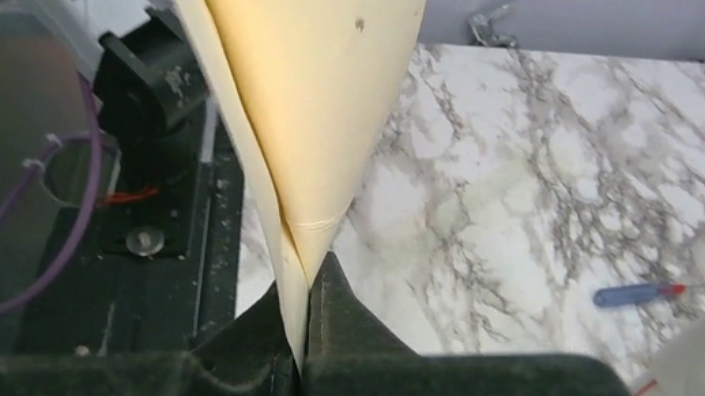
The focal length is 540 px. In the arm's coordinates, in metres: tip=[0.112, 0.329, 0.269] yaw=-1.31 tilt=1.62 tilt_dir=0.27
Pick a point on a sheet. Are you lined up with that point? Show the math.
Sheet: at (305, 27)
Where the gripper would land, going straight down: (316, 264)
Error right in the image ≈ -0.009 m
Error up in the image ≈ -0.006 m, after correcting for the viewing angle (in raw pixels, the point is above the landing spot)
Image right, in the arm's axes = (cos(yaw), sin(yaw)) = (cos(-1.31), sin(-1.31)) = (0.258, -0.966)
Image up, in the arm's axes = (-sin(yaw), cos(yaw)) = (0.966, 0.258)
Move = error right · image right + error up · image up = -0.009 · (0.258, -0.966) + (-0.006) · (0.966, 0.258) = (-0.008, 0.007) m
Goal = tip + move = (0.112, 0.329) + (-0.008, 0.007) = (0.104, 0.336) m
Distance to move = √((-0.008)² + 0.007²) = 0.011 m
Lined up (within 0.02 m)? 0.011 < 0.02, so yes
